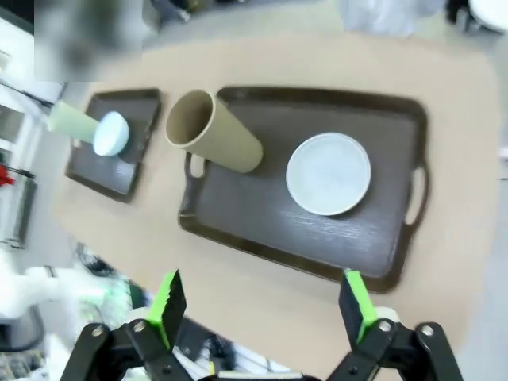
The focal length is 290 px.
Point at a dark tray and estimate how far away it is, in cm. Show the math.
Pixel: (248, 212)
Opposite edges: (282, 264), (332, 90)
Apparent span = √((332 − 282)² + (264 − 90)²) = 181 px
True span ≈ 30.0 cm
Distance from the camera = focal length × true span / apparent span = 290 × 30.0 / 181 = 48.1 cm
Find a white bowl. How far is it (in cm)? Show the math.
Pixel: (329, 168)
Opposite edges: (299, 204), (359, 144)
Apparent span = √((359 − 299)² + (204 − 144)²) = 85 px
True span ≈ 12.7 cm
Distance from the camera = focal length × true span / apparent span = 290 × 12.7 / 85 = 43.3 cm
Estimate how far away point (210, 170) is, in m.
0.578
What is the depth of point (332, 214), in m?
0.407
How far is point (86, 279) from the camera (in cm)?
81.0
